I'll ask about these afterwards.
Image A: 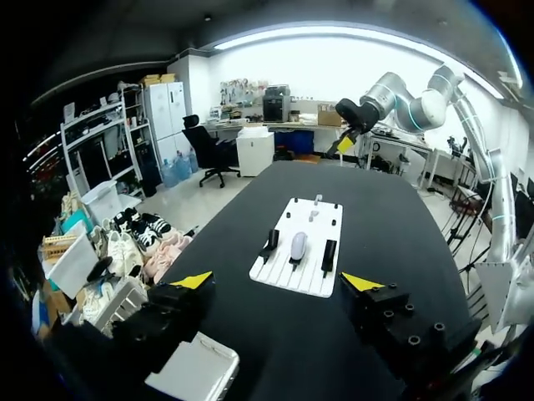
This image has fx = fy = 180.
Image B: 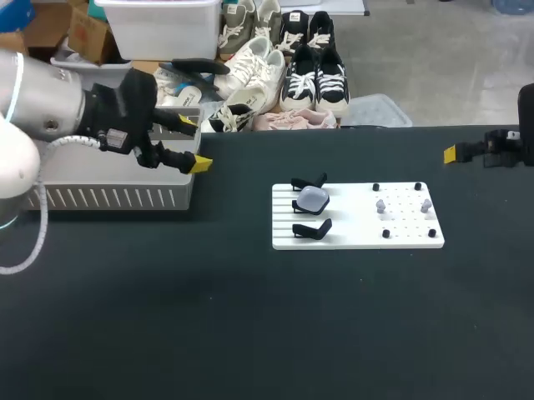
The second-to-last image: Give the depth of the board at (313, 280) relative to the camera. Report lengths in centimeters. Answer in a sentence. The camera sees the board at (313, 280) at a depth of 30.3 centimeters.
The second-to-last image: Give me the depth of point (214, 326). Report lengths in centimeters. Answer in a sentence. The depth at point (214, 326) is 23.2 centimeters.
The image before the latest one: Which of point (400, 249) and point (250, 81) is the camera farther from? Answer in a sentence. Of the two, point (400, 249) and point (250, 81), the farther is point (250, 81).
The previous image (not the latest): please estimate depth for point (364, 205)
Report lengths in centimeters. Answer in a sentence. The depth at point (364, 205) is 51.0 centimeters.
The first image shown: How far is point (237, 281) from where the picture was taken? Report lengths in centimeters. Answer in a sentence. In camera coordinates, point (237, 281) has a depth of 31.5 centimeters.
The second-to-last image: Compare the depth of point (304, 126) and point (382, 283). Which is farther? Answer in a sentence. Of point (304, 126) and point (382, 283), the one sitting further away is point (304, 126).
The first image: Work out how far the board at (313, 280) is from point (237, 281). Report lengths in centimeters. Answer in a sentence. As the crow flies, the board at (313, 280) to point (237, 281) is 14.4 centimeters.
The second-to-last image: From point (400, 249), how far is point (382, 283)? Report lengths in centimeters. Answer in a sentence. Point (400, 249) and point (382, 283) sit about 12.3 centimeters from each other.
